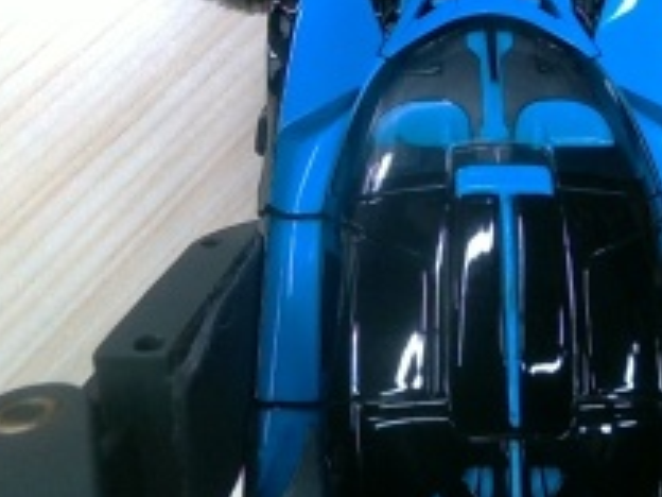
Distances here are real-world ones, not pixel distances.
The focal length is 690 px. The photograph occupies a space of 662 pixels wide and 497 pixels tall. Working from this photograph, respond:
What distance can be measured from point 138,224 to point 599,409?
135 mm

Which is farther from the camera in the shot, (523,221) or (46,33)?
(46,33)

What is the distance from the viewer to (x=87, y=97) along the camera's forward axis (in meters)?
0.20

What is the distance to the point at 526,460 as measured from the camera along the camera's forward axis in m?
0.07

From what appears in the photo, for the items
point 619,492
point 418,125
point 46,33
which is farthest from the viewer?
point 46,33

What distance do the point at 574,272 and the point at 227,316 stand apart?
0.121 ft

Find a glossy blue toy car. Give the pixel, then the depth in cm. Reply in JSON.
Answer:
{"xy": [498, 237], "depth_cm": 7.0}

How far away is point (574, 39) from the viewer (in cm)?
8.7

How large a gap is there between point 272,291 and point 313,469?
0.82 inches

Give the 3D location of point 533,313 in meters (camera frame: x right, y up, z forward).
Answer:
(0.021, -0.007, 0.068)

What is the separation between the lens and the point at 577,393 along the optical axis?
0.07m

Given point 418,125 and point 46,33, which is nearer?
point 418,125

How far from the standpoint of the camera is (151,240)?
176 mm

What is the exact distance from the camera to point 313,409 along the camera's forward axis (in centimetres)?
7.7

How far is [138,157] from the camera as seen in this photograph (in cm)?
18.6

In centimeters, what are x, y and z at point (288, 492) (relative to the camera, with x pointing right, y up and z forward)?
(-0.4, -2.5, 7.4)

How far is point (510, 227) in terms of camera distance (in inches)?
2.77

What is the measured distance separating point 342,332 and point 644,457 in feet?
0.11
